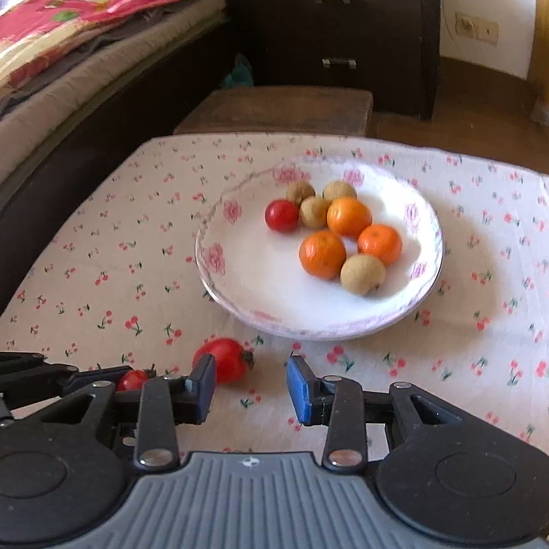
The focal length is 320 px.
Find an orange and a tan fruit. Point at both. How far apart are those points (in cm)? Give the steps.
Orange: at (323, 251), depth ≈ 21.6 cm
Tan fruit: at (363, 273), depth ≈ 20.1 cm
Difference across the image ≈ 2.9 cm
Depth difference = 21.6 - 20.1 = 1.5 cm
Total distance = sqrt(difference across the image^2 + depth difference^2) = sqrt(2.9^2 + 1.5^2) = 3.3 cm
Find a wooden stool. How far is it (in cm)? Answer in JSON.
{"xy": [342, 111], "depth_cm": 38.1}
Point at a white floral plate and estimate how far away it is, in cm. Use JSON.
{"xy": [250, 269], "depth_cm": 24.9}
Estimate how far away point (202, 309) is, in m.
0.245
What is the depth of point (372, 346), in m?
0.201
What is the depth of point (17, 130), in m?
0.284
